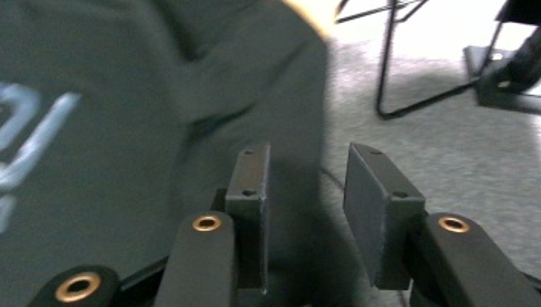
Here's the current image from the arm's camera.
Taking depth into account, the spot at pixel (495, 106) and the spot at pixel (352, 61) are 47.2 cm apart.
In terms of distance to the camera, between the spot at pixel (528, 203) and the spot at pixel (495, 106) the larger belongs to the spot at pixel (495, 106).
The spot at pixel (401, 98) and the spot at pixel (474, 86) are 25.5 cm apart.
Between the spot at pixel (528, 203) and the spot at pixel (367, 57), the distance is 65.4 cm.
The range from the camera to the spot at pixel (538, 66) is 97.6 cm.
From the viewpoint of this photo, the spot at pixel (401, 98) is 105.0 cm away.
The spot at pixel (352, 61) has a depth from the camera of 114.7 cm.
The image puts the spot at pixel (474, 86) at a depth of 106.9 cm.
